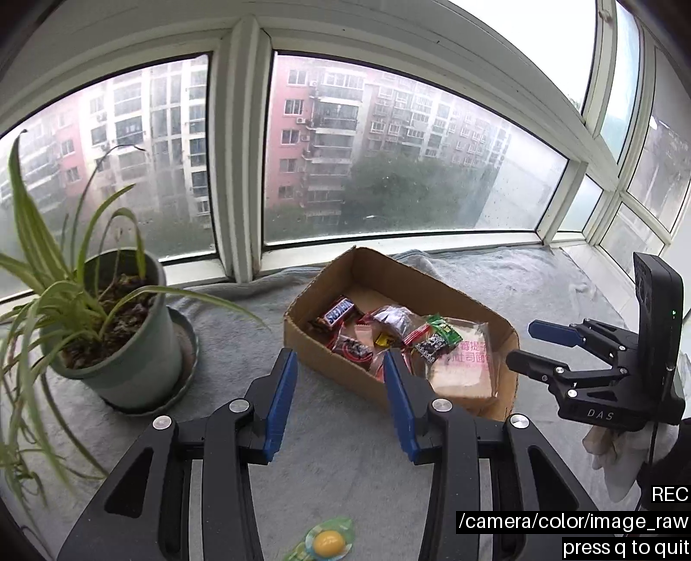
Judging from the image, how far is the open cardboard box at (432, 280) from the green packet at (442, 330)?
7.7 cm
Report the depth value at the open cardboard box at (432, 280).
34.3 cm
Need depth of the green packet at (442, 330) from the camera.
29.3 cm
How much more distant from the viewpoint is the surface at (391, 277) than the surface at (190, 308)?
5.8 cm
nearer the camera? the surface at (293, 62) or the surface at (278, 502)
the surface at (278, 502)
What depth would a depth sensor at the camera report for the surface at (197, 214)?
31.6 cm
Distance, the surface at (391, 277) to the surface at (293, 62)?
31.4 cm
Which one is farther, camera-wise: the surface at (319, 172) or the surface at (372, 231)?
the surface at (372, 231)
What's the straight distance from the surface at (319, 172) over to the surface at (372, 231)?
15.3 cm
